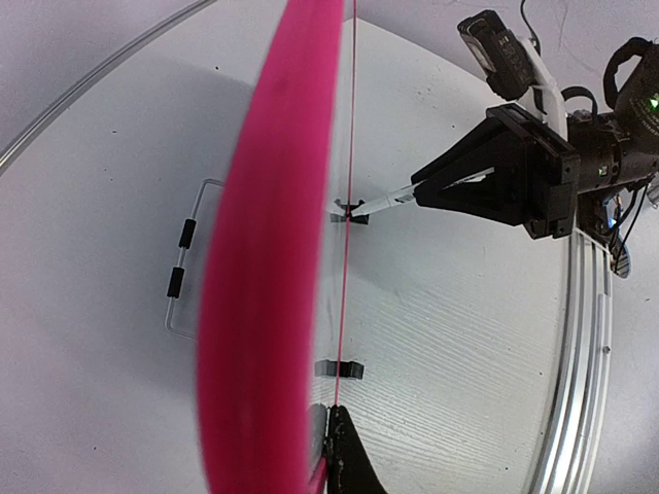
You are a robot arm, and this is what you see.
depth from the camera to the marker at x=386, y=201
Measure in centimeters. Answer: Around 24.6 cm.
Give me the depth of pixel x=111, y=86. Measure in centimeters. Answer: 38.5 cm, roughly.
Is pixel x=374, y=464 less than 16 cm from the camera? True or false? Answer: false
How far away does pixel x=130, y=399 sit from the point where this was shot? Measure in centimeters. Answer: Roughly 24.3 cm from the viewpoint.
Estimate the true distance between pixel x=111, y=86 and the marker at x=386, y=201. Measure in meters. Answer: It's about 0.401 m.
